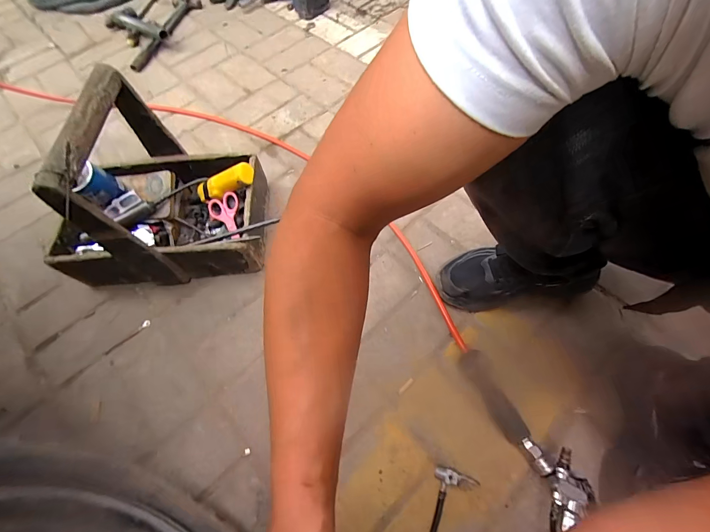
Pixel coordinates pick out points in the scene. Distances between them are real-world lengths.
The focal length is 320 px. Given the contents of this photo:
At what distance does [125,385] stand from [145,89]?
0.81 metres

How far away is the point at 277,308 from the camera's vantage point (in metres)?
0.22

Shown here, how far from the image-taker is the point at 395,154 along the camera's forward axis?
18.3 centimetres

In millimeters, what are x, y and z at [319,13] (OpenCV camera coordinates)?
(-114, -818, 1031)

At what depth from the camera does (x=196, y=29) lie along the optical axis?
40.99 inches

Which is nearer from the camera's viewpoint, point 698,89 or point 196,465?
point 698,89

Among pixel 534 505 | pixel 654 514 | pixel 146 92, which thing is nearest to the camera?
pixel 654 514

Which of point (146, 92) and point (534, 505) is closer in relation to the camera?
point (534, 505)

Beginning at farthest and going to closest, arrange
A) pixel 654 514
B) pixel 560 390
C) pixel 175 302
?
1. pixel 175 302
2. pixel 560 390
3. pixel 654 514

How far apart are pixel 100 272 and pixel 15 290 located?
223mm

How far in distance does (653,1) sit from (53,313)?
33.60 inches

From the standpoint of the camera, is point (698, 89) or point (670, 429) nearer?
point (698, 89)

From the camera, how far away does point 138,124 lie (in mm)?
568

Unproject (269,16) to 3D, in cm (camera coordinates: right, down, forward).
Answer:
(-28.6, -84.0, 107.1)

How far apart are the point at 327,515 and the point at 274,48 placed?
3.744 ft

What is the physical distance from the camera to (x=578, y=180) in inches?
7.72

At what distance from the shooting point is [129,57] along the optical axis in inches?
41.12

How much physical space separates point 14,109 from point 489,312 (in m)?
1.31

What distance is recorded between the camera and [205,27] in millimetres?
1046

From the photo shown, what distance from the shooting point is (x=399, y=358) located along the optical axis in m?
0.53

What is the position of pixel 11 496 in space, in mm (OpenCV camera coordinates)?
(-284, 190, 263)

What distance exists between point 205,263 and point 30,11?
1442 mm

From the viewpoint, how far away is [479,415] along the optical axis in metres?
0.49
